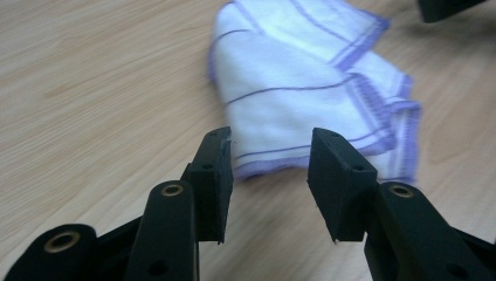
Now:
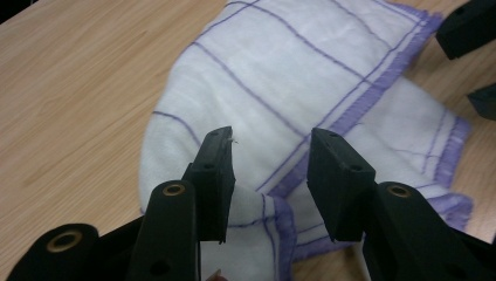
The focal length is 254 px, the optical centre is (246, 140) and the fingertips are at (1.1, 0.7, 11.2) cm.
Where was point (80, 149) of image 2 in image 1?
[103, 75]
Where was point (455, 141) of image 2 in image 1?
[407, 86]
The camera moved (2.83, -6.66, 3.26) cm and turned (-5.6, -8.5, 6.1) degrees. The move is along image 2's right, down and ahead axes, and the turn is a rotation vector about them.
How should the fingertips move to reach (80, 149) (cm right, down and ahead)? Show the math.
Match in image 1: (103, 75)
Lens distortion: small
Corrected for the turn = (103, 75) rotated by (5.6, 8.5, -6.1) degrees = (139, 67)
Parallax in y = 67 - 149 = -82 px
Pixels from centre = 67 - 140 = -73 px
Depth = (focal length · move down - pixels from centre · move ahead) / parallax = (254 · (-6.66) - (-73) · 3.26) / (-82) = (-1691.64 - (-237.98)) / (-82) = -1453.66 / (-82) = 17.7 cm
Right of the camera = (x - centre x) · depth / focal length = (80 - 246) · 17.7 / 254 = -11.6 cm
Down from the camera = (y - centre y) · depth / focal length = (149 - 140) · 17.7 / 254 = 0.6 cm
From the fingertips = (right, down, depth) - fingertips = (-11.6, 0.6, 17.7) - (1.1, 0.7, 11.2) = (-12.7, -0.1, 6.5) cm
Between the fingers? no
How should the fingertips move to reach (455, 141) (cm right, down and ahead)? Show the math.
Match in image 1: (407, 86)
Lens distortion: small
Corrected for the turn = (407, 86) rotated by (5.6, 8.5, -6.1) degrees = (463, 30)
Parallax in y = 30 - 141 = -111 px
Pixels from centre = 30 - 140 = -110 px
Depth = (focal length · move down - pixels from centre · move ahead) / parallax = (254 · (-6.66) - (-110) · 3.26) / (-111) = (-1691.64 - (-358.6)) / (-111) = -1333.04 / (-111) = 12.0 cm
Right of the camera = (x - centre x) · depth / focal length = (455 - 246) · 12.0 / 254 = 9.9 cm
Down from the camera = (y - centre y) · depth / focal length = (141 - 140) · 12.0 / 254 = 0.0 cm
From the fingertips = (right, down, depth) - fingertips = (9.9, 0.0, 12.0) - (1.1, 0.7, 11.2) = (8.8, -0.7, 0.8) cm
Between the fingers? no
